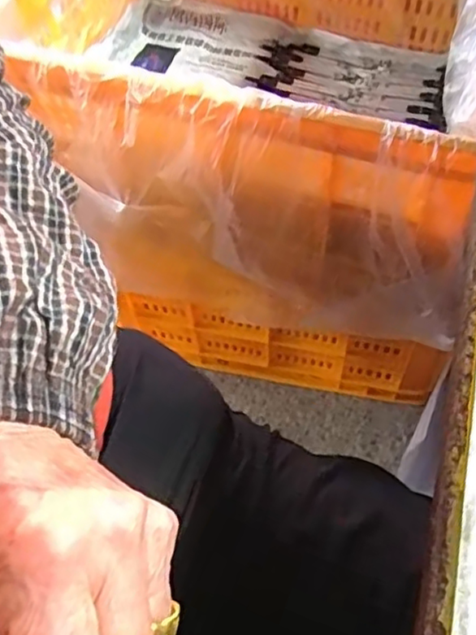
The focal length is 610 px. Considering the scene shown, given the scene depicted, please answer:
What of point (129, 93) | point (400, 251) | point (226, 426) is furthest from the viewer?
point (400, 251)

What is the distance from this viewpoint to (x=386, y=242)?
0.550 metres

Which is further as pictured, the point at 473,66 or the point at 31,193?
the point at 473,66

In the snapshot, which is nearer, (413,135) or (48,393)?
(48,393)

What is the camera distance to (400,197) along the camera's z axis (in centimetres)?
50.7

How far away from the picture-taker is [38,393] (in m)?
0.223

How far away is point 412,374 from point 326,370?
0.121m

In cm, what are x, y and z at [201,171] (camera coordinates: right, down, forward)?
(-3.1, -12.5, 52.0)

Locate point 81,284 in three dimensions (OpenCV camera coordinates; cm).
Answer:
(-6.7, -1.4, 26.5)

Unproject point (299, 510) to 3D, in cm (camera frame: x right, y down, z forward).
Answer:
(3.6, 11.3, 36.5)

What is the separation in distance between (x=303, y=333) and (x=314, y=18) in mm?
401

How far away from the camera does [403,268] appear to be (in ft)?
1.829

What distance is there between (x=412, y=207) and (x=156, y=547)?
39.2 cm

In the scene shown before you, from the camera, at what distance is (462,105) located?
537 mm

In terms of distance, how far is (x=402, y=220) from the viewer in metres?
0.528

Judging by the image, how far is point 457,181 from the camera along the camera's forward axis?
0.467 meters

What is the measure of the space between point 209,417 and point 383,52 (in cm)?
55.2

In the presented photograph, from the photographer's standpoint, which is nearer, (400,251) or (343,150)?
(343,150)

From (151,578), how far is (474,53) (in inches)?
21.01

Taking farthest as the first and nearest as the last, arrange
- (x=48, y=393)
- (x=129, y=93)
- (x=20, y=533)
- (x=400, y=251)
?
(x=400, y=251) > (x=129, y=93) > (x=48, y=393) > (x=20, y=533)

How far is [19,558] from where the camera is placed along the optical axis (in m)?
0.164

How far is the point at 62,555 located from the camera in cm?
16.4

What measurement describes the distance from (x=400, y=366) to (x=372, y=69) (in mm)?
387
